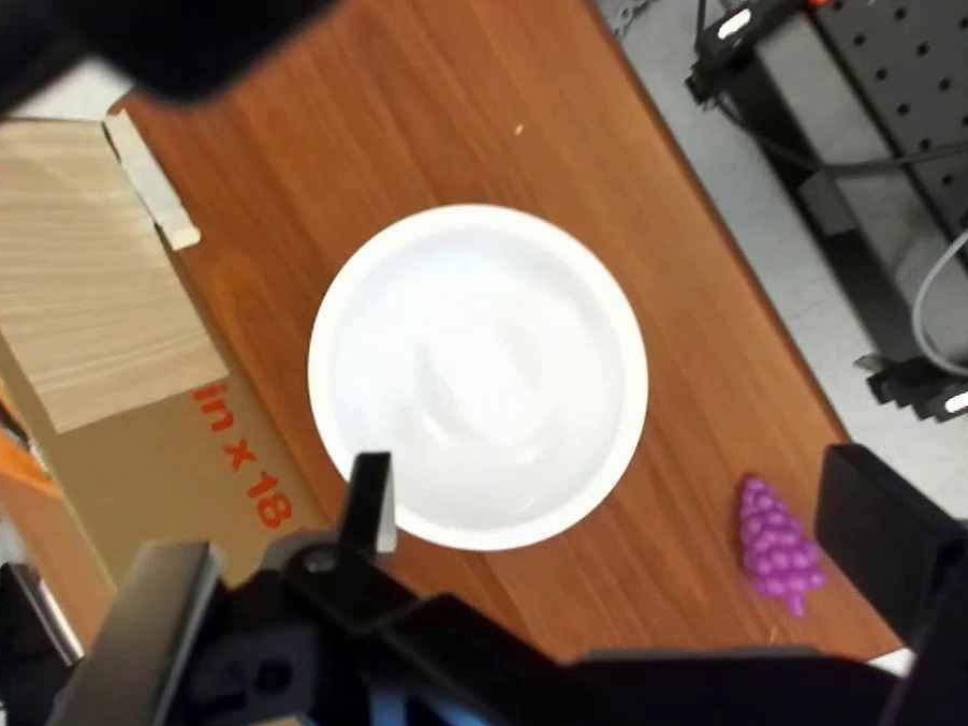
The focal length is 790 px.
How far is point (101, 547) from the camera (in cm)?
46.5
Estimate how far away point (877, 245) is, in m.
0.524
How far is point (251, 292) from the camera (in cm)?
59.8
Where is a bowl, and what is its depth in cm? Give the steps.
Position in the image: (484, 532)
Edge pixels: (350, 258), (609, 492)
Size in the image = √((609 − 350)² + (492 − 258)²) = 349 px
Physical size ≈ 21.8 cm
Depth = focal length × physical size / size in the image = 790 × 21.8 / 349 = 49.3 cm
